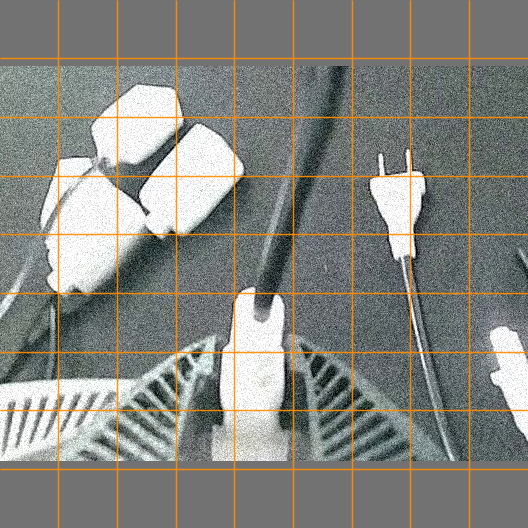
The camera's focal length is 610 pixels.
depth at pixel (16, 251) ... 0.351 meters.
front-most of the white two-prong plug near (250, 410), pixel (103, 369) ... The white two-prong plug near (250, 410).
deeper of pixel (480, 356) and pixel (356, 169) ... Pixel (356, 169).
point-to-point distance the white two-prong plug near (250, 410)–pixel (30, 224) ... 0.278 meters.
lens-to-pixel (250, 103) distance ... 0.347 meters.
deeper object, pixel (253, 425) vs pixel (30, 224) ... Pixel (30, 224).
